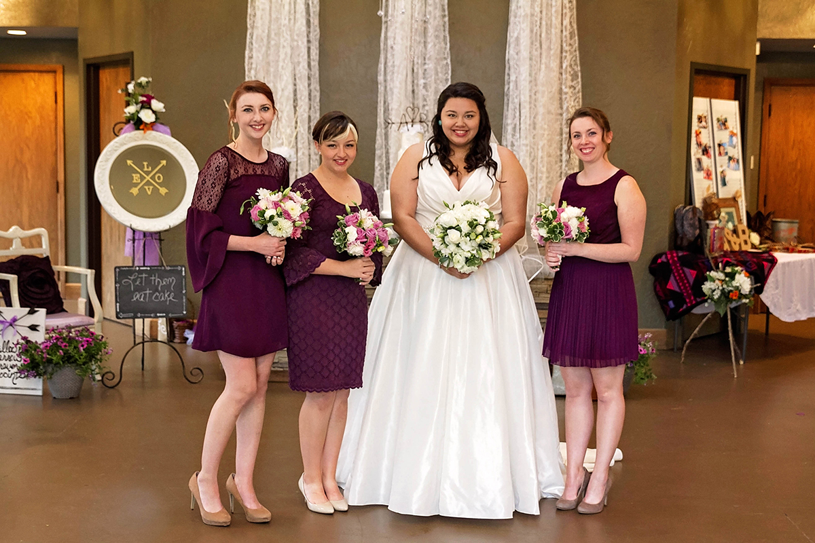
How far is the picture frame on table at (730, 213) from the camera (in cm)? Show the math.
Edges: (726, 197), (730, 229)
True size ≈ 29.5 cm
Size in pixels = √((730 − 726)² + (229 − 197)²) = 32 px
Focal length ≈ 820 px
Depth = focal length × true size ÷ size in pixels = 820 × 29.5 ÷ 32 = 755.9 cm
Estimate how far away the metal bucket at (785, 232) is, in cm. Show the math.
Edges: (772, 230), (798, 230)
True size ≈ 25.8 cm
Size in pixels = 798 − 772 = 26 px
Depth = focal length × true size ÷ size in pixels = 820 × 25.8 ÷ 26 = 813.7 cm
